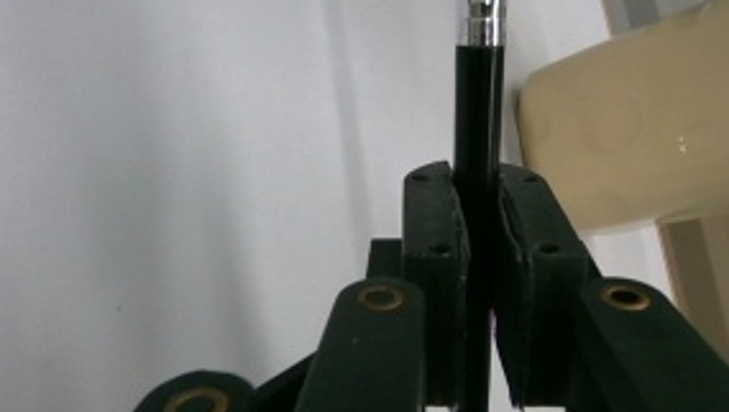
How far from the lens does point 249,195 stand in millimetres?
143

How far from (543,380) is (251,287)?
0.083 metres

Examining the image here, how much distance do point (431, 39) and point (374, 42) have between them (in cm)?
3.9

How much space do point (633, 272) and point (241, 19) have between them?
0.290 metres

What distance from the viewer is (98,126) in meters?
0.119

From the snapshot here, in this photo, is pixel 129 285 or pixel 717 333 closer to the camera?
pixel 129 285

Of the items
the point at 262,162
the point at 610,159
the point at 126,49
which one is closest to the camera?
the point at 126,49

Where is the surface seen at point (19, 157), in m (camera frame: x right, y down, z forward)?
(-0.063, -0.009, 0.108)

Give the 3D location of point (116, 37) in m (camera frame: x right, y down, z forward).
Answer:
(-0.054, -0.037, 0.127)

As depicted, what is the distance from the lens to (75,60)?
0.119 meters

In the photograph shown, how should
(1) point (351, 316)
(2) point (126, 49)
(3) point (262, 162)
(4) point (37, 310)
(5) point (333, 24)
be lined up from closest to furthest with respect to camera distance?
(1) point (351, 316), (4) point (37, 310), (2) point (126, 49), (3) point (262, 162), (5) point (333, 24)

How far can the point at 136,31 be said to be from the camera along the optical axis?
0.427 feet

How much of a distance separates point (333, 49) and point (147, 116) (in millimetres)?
70

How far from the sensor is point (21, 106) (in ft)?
0.361

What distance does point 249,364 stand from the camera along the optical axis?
0.132 metres

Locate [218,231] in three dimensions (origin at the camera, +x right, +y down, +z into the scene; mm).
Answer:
(-33, 6, 134)

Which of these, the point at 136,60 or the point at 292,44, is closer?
the point at 136,60

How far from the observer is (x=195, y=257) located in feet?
0.421

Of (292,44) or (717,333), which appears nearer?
(292,44)

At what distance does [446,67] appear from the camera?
22.8 cm

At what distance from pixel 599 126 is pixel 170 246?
18.0 centimetres

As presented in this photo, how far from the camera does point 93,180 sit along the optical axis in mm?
116

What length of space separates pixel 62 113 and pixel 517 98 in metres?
0.201
